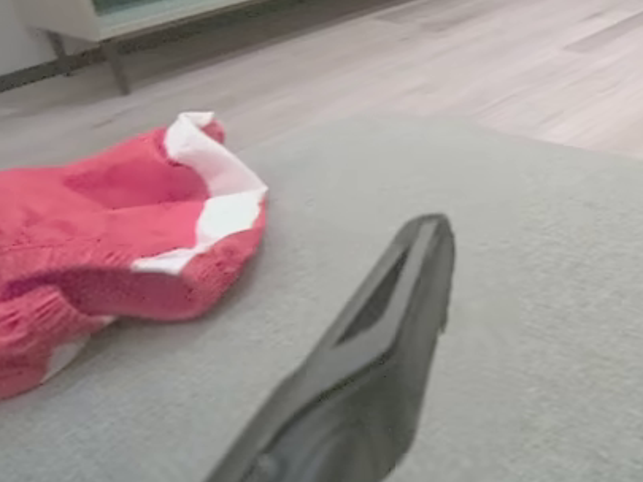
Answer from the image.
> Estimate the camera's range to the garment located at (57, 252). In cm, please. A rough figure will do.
41 cm, roughly.
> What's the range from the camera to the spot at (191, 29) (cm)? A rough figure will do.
Depth: 263 cm.
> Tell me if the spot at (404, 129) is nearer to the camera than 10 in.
no
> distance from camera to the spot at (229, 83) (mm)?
Estimated at 2053 mm.
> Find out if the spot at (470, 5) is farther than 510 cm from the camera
no
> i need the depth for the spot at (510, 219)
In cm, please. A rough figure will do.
Close to 43 cm.
